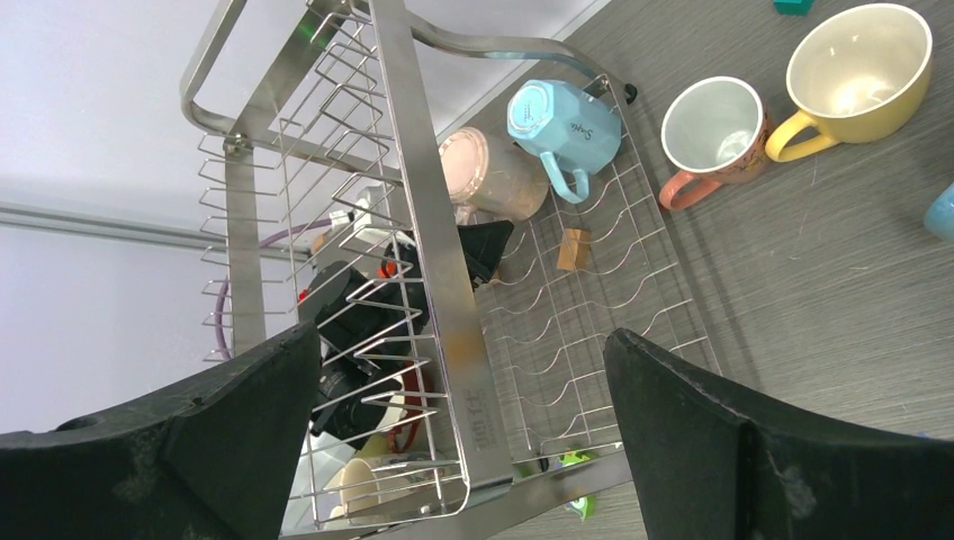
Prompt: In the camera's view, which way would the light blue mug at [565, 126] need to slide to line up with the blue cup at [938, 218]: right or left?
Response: Right

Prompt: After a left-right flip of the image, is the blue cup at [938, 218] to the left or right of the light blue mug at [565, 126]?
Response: Left

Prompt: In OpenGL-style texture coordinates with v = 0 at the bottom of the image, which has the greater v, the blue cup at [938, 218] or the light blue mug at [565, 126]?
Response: The light blue mug

